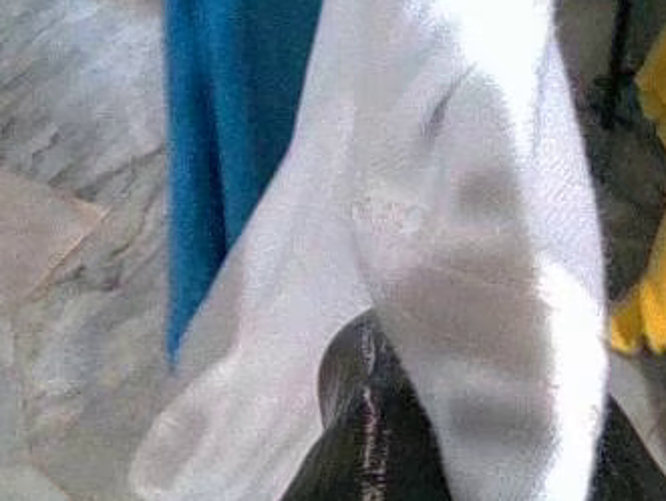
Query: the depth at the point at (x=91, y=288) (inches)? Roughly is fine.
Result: about 40 in
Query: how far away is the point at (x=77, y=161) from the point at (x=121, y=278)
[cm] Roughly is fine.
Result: about 24 cm
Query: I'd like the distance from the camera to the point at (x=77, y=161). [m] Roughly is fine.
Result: about 1.18 m
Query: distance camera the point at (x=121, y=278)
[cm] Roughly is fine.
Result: about 104 cm
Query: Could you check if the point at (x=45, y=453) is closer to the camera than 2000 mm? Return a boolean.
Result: true
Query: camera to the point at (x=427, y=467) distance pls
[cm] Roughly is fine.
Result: about 6 cm
